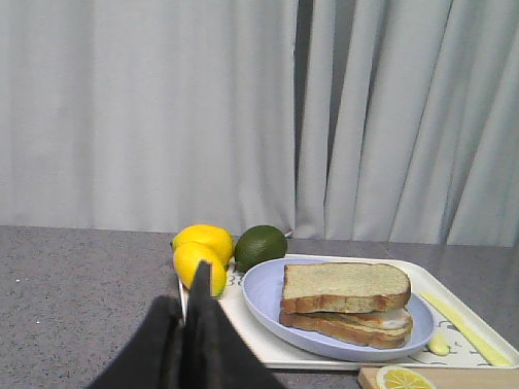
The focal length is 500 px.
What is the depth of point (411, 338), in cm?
56.9
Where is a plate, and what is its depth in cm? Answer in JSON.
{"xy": [263, 282], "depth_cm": 67.1}
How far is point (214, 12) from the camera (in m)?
0.73
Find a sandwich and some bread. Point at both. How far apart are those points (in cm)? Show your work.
Sandwich: at (351, 303), depth ≈ 55.5 cm
Bread: at (324, 287), depth ≈ 58.2 cm
Difference in the image plane ≈ 2.5 cm
Depth difference = 58.2 - 55.5 = 2.7 cm
Distance = sqrt(difference in the image plane^2 + depth difference^2) = sqrt(2.5^2 + 2.7^2) = 3.7 cm
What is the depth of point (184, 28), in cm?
73.3
